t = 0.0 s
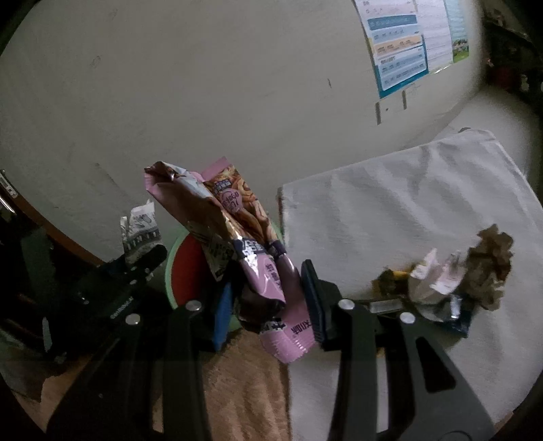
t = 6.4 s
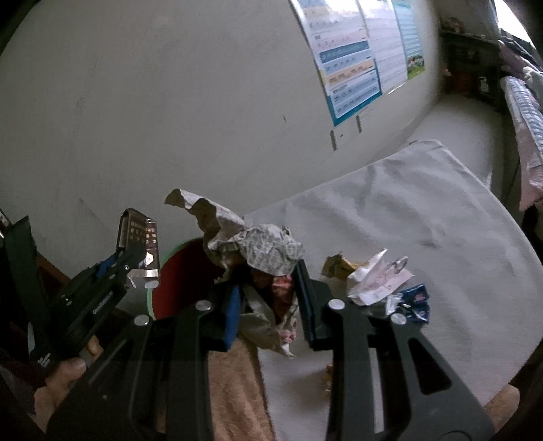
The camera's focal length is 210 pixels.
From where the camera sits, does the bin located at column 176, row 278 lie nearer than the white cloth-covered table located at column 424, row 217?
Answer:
No.
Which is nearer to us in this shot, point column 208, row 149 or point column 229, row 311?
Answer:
That's point column 229, row 311.
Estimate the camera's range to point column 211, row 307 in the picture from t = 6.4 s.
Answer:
Roughly 3.1 inches from the viewpoint.
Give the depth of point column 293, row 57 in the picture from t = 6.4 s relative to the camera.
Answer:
Roughly 19.0 inches.
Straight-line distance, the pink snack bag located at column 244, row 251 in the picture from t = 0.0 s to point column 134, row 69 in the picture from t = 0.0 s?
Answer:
About 16.8 inches apart.
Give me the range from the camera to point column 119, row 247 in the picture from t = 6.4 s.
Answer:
About 7.1 inches from the camera.
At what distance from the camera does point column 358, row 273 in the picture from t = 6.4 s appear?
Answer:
The camera is 9.6 inches from point column 358, row 273 in the picture from t = 6.4 s.
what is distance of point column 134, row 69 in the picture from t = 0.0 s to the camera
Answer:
10.5 inches.
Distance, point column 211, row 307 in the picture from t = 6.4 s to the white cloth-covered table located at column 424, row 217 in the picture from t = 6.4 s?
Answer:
approx 14.5 inches
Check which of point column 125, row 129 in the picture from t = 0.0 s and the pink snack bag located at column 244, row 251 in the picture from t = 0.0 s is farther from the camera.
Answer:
Point column 125, row 129 in the picture from t = 0.0 s is the farther one.
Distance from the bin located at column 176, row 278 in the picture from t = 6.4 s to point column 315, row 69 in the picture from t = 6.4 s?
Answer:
About 28.6 inches.
